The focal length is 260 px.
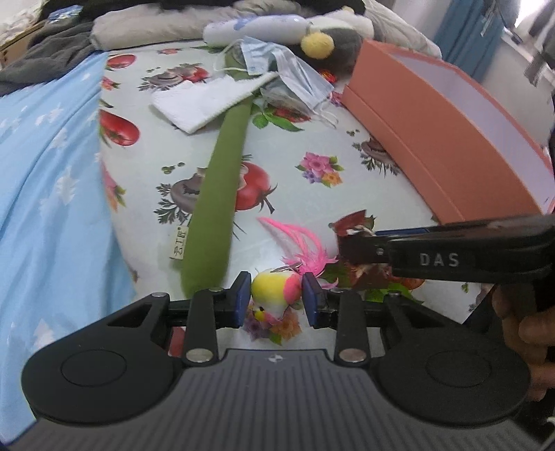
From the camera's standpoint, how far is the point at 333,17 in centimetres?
45.6

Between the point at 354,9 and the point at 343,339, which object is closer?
the point at 343,339

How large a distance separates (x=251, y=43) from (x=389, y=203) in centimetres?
33.2

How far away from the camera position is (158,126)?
11.97 inches

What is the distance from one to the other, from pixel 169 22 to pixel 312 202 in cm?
57.0

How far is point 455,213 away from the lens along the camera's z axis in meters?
0.262

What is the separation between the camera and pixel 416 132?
29.0cm

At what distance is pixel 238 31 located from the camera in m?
0.400

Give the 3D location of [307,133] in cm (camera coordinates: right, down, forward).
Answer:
(4.1, -11.9, 34.4)

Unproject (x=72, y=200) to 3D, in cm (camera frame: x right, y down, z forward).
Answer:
(-22.5, -2.1, 22.1)

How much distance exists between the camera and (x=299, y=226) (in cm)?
25.6

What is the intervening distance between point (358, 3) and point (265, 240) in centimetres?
72.5

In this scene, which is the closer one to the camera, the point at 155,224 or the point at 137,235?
the point at 137,235

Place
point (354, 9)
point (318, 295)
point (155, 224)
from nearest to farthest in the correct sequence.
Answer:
1. point (318, 295)
2. point (155, 224)
3. point (354, 9)

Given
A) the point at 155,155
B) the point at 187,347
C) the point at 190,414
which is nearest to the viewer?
the point at 190,414

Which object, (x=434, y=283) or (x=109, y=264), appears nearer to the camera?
(x=109, y=264)

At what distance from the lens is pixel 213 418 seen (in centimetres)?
3.8

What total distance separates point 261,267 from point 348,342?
166mm

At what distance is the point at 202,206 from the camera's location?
22.3cm

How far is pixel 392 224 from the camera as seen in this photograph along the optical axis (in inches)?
10.97

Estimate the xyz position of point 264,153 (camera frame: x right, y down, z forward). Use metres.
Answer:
(-0.015, -0.080, 0.308)

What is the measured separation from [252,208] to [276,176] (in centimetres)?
5.4

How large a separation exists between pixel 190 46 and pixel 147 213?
44.3 cm
